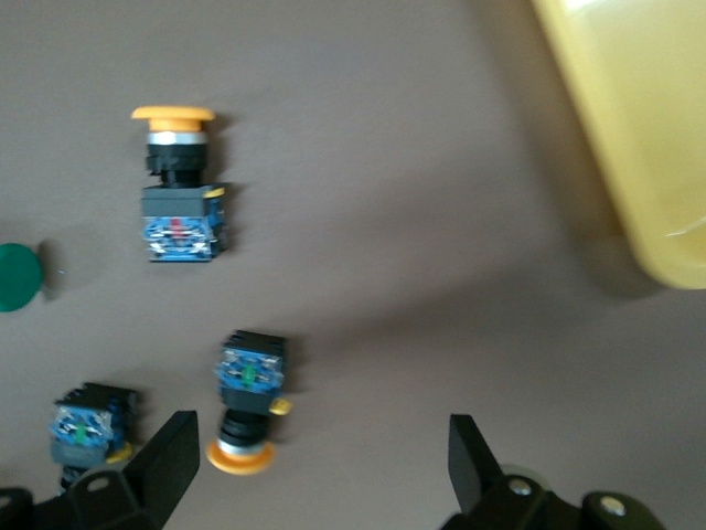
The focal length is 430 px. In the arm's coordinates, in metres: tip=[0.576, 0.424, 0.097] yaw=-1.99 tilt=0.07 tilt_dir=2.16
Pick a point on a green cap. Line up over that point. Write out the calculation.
Green cap: pixel (20, 269)
Where the gripper would land: (342, 336)
Error right in the picture: about -0.178 m
Error up in the picture: about 0.046 m
Picture right, in the arm's axes = (cos(yaw), sin(yaw)) = (cos(-1.99), sin(-1.99)) = (-0.407, -0.913)
Picture up, in the arm's axes = (-sin(yaw), cos(yaw)) = (0.913, -0.407)
Move = error right * picture right + error up * picture up = -0.178 * (-0.407, -0.913) + 0.046 * (0.913, -0.407) = (0.114, 0.144) m
Goal = tip + move = (0.576, 0.424) + (0.114, 0.144) = (0.690, 0.568) m
Distance to move = sqrt(0.114^2 + 0.144^2) = 0.184 m
Already lined up (within 0.02 m)? 0.184 >= 0.02, so no
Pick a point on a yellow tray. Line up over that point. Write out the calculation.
Yellow tray: pixel (631, 57)
Where the gripper would land: (342, 336)
Error right in the picture: about 0.159 m
Error up in the picture: about 0.157 m
Picture right, in the arm's axes = (cos(yaw), sin(yaw)) = (cos(-1.99), sin(-1.99)) = (-0.407, -0.913)
Picture up, in the arm's axes = (-sin(yaw), cos(yaw)) = (0.913, -0.407)
Move = error right * picture right + error up * picture up = 0.159 * (-0.407, -0.913) + 0.157 * (0.913, -0.407) = (0.079, -0.209) m
Goal = tip + move = (0.576, 0.424) + (0.079, -0.209) = (0.655, 0.215) m
Distance to move = sqrt(0.079^2 + (-0.209)^2) = 0.223 m
Already lined up (within 0.02 m)? 0.223 >= 0.02, so no
